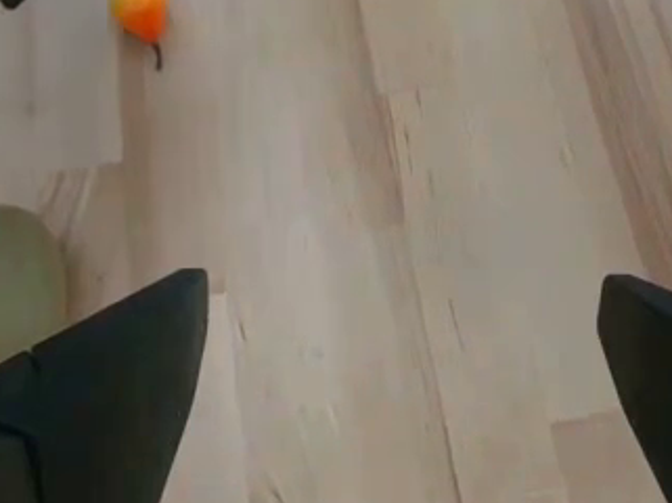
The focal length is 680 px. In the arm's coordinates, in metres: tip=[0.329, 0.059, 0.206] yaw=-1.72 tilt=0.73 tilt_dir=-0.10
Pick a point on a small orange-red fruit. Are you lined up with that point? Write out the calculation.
Small orange-red fruit: pixel (141, 5)
Going straight down, the gripper lands at: (395, 392)
Offset right in the picture ~ -0.132 m
Offset up in the picture ~ 0.194 m
Picture right, in the arm's axes = (cos(yaw), sin(yaw)) = (cos(-1.72), sin(-1.72)) = (-0.149, -0.989)
Picture up, in the arm's axes = (-sin(yaw), cos(yaw)) = (0.989, -0.149)
Move = offset right * picture right + offset up * picture up = -0.132 * (-0.149, -0.989) + 0.194 * (0.989, -0.149) = (0.212, 0.102) m
Target = tip + move = (0.329, 0.059) + (0.212, 0.102) = (0.541, 0.161) m
Length of the move = sqrt(0.212**2 + 0.102**2) = 0.235 m
Lined up (within 0.02 m)? 0.235 >= 0.02, so no
